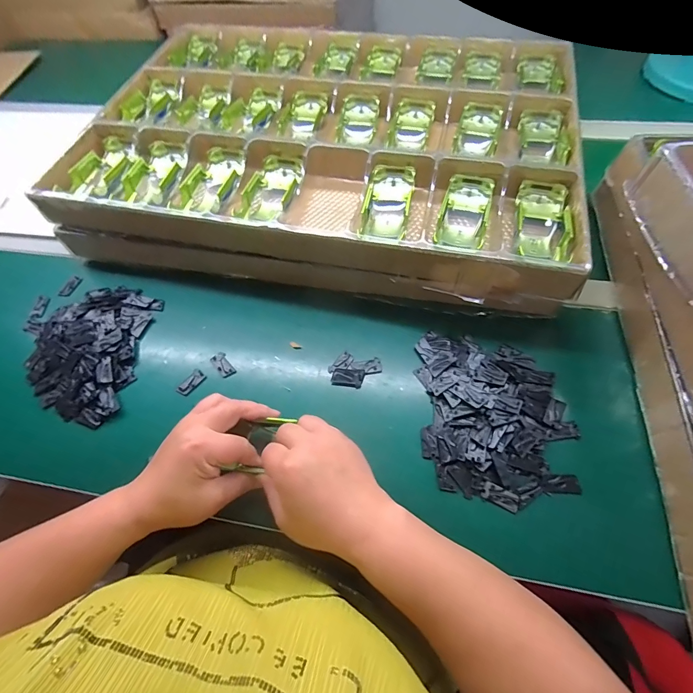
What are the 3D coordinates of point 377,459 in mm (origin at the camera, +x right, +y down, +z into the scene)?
(33, 119, 392)

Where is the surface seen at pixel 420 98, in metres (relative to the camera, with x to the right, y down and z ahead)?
(0.103, -0.347, 0.522)

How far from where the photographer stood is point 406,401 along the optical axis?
0.410m

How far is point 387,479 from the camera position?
0.384 meters

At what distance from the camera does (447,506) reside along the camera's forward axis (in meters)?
0.361

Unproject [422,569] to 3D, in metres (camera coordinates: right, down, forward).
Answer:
(0.058, 0.170, 0.284)

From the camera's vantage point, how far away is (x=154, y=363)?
456 millimetres

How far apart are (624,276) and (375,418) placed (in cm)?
33.0

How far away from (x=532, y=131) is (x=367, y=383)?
411 mm

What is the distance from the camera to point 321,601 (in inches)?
10.38

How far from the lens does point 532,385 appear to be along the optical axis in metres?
0.404

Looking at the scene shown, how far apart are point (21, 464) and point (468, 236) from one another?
695 mm

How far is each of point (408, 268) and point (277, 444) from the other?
0.228m

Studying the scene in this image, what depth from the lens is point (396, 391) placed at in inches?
16.42

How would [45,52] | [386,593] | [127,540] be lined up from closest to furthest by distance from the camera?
[386,593], [127,540], [45,52]

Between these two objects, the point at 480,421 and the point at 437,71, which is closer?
the point at 480,421

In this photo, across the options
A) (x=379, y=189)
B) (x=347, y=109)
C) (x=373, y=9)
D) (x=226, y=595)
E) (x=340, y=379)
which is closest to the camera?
(x=226, y=595)

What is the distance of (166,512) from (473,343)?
1.155 ft

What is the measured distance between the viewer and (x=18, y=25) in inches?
41.56

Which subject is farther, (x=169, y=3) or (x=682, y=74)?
(x=169, y=3)

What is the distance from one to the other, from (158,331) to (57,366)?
0.387 feet

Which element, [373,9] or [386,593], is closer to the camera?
[386,593]

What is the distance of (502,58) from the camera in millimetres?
563
